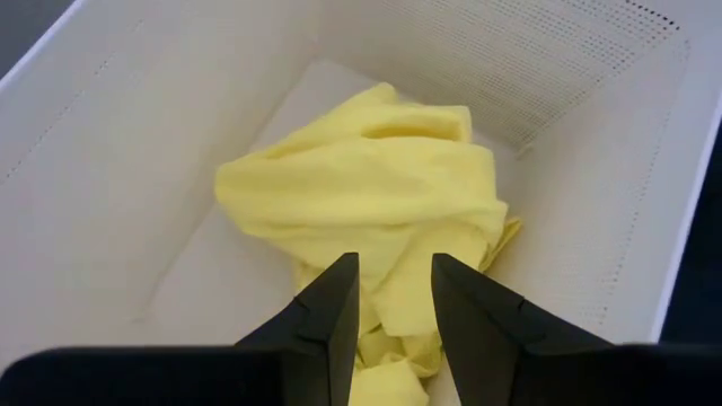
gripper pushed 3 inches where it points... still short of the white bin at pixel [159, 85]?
Yes.

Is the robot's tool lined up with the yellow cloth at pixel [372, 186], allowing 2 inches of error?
Yes.

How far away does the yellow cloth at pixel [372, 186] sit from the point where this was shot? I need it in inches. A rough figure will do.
10

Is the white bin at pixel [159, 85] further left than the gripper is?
Yes.

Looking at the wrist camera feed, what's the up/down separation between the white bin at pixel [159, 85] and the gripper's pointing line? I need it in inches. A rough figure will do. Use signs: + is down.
-2

